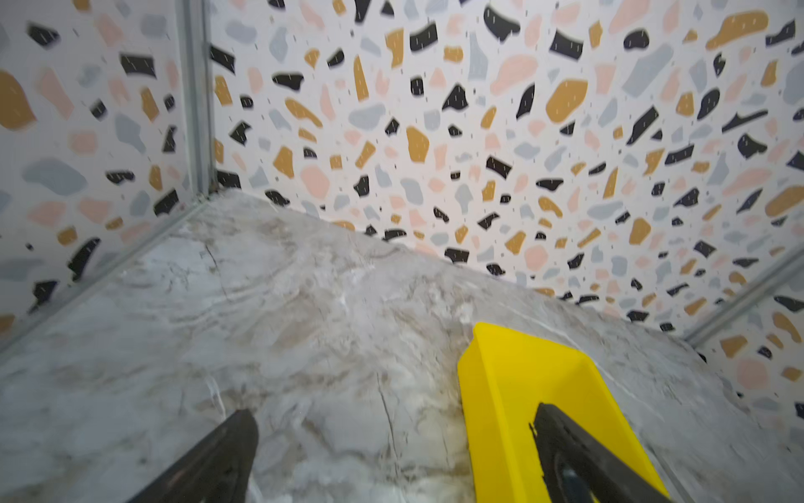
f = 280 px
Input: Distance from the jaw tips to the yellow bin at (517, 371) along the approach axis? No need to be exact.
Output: 23 cm
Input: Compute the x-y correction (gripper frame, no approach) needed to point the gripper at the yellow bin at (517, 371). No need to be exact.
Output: right: 18 cm, down: 22 cm
